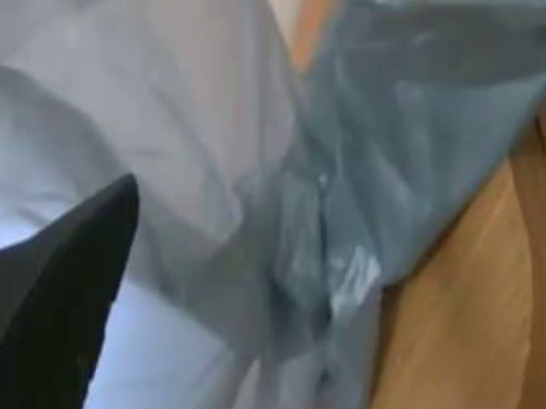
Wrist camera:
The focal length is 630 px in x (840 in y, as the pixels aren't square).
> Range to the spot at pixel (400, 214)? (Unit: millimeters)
186 mm
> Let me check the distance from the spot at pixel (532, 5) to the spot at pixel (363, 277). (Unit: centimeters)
9.0 cm
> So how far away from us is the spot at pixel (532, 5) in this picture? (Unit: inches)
5.4 in
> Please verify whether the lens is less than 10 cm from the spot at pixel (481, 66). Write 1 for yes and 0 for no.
0
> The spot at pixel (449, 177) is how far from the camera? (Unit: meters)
0.170 m
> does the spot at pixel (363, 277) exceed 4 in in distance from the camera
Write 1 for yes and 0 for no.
1
